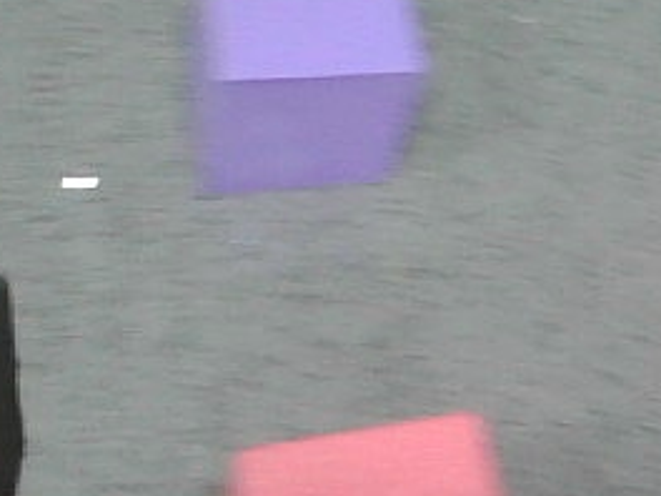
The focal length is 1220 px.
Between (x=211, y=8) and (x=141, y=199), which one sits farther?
(x=141, y=199)

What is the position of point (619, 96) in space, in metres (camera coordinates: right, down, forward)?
(0.106, -0.055, 0.442)

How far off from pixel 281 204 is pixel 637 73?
0.148 meters

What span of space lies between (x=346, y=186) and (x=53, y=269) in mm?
94

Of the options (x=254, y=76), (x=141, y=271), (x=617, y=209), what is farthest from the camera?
(x=617, y=209)

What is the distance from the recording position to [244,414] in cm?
36.3

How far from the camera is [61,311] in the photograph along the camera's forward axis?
1.223ft

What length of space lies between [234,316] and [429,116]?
10.2 cm

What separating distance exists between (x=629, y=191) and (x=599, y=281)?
1.58 inches

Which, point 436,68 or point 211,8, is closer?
point 211,8

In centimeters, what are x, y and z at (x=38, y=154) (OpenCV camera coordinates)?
(-9.2, -3.0, 39.9)

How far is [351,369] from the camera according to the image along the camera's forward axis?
373 millimetres

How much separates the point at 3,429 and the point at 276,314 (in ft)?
0.919

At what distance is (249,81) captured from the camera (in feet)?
1.151

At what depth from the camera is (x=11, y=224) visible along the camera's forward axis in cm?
38.5

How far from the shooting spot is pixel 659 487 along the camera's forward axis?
0.366 m

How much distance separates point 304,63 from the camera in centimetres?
35.5

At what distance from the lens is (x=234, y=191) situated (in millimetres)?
398

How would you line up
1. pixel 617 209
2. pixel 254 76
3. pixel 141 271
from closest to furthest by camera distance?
1. pixel 254 76
2. pixel 141 271
3. pixel 617 209

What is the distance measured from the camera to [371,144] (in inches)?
15.30

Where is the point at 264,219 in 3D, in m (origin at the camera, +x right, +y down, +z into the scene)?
(-0.021, -0.009, 0.396)

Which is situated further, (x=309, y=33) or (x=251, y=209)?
(x=251, y=209)

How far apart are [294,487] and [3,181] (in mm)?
155
